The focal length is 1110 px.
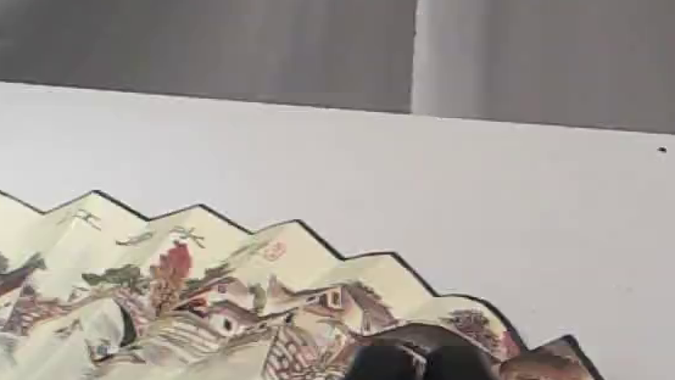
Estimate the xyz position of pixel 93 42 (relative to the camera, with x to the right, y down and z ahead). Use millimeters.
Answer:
(-303, -185, 1390)

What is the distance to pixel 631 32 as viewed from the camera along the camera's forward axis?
116.8 centimetres

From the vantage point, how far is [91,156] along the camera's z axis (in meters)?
0.67

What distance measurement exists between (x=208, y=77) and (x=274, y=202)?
766mm

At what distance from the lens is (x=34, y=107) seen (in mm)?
733

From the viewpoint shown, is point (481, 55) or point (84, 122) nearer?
point (84, 122)

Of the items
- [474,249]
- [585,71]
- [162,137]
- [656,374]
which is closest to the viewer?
[656,374]

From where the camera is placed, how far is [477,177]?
2.072ft

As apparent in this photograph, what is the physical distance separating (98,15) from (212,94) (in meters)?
0.17

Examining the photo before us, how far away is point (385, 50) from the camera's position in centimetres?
126.0

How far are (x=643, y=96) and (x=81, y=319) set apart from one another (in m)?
0.83

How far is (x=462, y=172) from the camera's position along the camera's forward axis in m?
0.64

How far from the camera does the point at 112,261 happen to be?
1.823 feet

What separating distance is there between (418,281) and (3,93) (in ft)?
1.20

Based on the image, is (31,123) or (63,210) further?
(31,123)

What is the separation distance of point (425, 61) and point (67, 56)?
1.544 feet

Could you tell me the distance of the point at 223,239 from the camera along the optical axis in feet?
1.88

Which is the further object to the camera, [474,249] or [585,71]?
[585,71]

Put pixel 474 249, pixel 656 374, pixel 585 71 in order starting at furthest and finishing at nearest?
pixel 585 71
pixel 474 249
pixel 656 374

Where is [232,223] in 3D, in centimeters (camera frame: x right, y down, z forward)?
(-5.6, 1.8, 58.8)

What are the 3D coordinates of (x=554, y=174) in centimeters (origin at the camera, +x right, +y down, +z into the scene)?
(12.7, -0.9, 63.2)

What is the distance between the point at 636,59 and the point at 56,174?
0.73 metres

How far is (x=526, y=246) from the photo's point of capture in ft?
1.84
